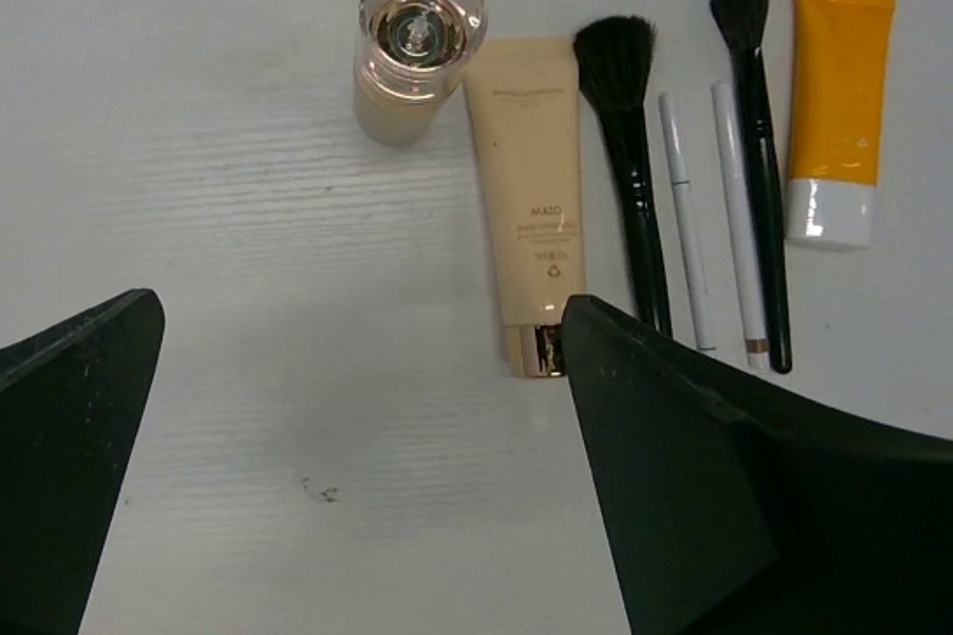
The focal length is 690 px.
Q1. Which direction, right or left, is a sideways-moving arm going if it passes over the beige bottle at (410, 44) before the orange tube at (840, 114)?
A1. right

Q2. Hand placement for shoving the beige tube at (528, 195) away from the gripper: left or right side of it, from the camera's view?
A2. left

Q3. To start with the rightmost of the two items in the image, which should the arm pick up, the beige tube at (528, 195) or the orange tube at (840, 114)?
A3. the orange tube

